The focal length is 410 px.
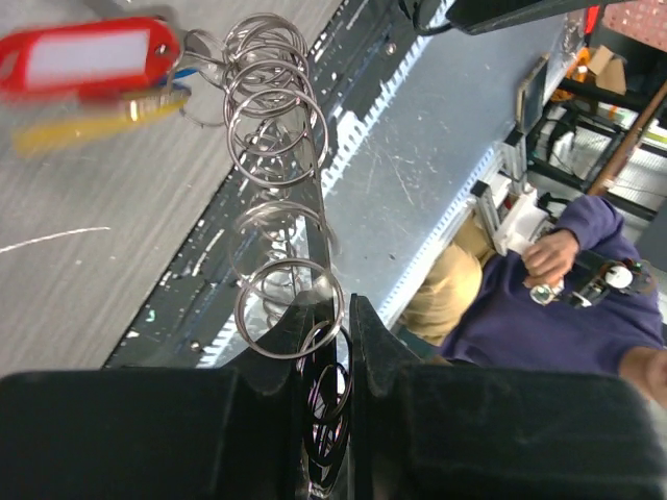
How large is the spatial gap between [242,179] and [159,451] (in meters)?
0.337

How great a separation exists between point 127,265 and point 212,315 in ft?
0.388

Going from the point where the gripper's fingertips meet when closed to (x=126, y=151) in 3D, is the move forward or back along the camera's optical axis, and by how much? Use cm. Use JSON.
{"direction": "forward", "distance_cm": 11.6}

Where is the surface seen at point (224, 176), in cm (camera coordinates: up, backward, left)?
(6.2, -33.5, 8.9)

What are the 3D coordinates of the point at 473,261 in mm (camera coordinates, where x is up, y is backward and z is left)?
(-24, -968, -332)

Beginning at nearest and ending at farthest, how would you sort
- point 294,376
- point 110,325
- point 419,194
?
point 294,376, point 110,325, point 419,194

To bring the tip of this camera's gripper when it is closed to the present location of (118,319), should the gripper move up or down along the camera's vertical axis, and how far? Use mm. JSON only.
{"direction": "down", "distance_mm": 38}

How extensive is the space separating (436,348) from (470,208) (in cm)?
48.7

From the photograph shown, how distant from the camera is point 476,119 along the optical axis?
0.627 metres

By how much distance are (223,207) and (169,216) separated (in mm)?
49

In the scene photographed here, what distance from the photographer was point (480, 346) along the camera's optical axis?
42.29 inches

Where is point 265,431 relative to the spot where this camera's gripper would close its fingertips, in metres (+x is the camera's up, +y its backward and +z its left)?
(-0.007, 0.096, 0.007)

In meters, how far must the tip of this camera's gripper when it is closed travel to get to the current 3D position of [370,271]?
0.487

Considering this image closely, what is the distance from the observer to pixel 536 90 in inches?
28.19

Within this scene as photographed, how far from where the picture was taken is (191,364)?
42.5 centimetres

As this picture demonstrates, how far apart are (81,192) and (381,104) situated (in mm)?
300

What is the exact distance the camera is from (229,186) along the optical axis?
34.4cm

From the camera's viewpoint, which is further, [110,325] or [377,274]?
[377,274]

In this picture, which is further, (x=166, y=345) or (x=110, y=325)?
(x=166, y=345)

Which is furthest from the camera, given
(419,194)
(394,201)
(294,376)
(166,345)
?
(419,194)

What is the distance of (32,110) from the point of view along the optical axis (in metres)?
0.217

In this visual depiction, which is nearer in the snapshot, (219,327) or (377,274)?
(219,327)

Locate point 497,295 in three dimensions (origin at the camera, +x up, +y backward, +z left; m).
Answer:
(-0.116, -1.089, -0.438)

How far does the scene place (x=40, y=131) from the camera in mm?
224

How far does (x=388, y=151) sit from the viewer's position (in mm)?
490

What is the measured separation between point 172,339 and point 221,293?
6.2cm

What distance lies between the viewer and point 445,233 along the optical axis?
2.611ft
